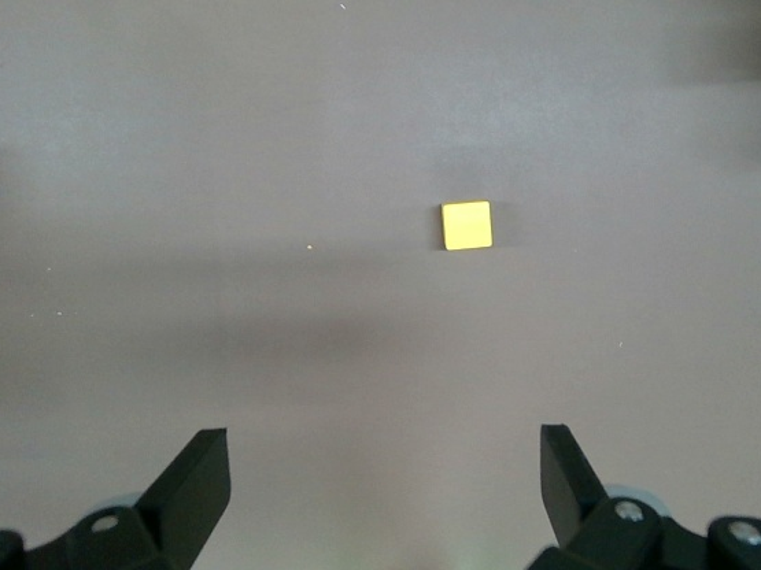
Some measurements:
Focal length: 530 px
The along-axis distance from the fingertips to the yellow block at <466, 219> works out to 0.421 m.
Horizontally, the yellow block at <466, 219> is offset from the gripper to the right.
